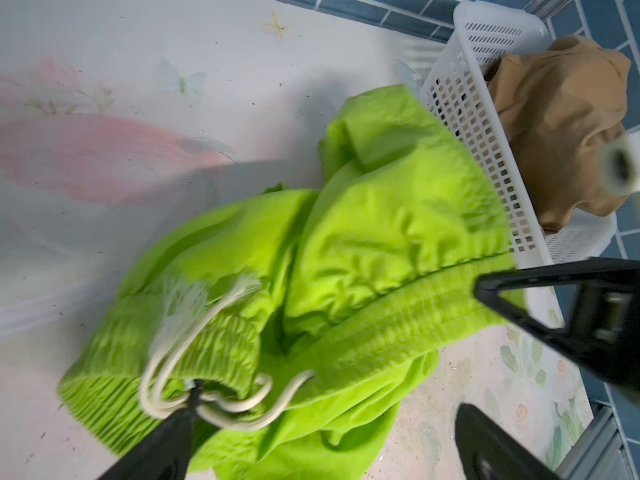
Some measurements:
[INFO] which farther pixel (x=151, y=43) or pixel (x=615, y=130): Pixel (x=615, y=130).
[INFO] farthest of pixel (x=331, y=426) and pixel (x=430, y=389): Pixel (x=430, y=389).
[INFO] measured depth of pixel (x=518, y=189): 12 in.
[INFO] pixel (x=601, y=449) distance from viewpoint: 18 in.
